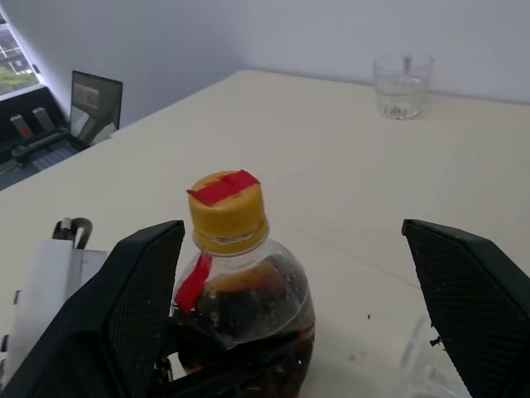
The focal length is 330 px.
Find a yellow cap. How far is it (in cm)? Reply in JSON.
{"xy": [225, 208], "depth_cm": 11.1}
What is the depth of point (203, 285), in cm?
12.9
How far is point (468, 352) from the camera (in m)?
0.072
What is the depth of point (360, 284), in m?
0.281
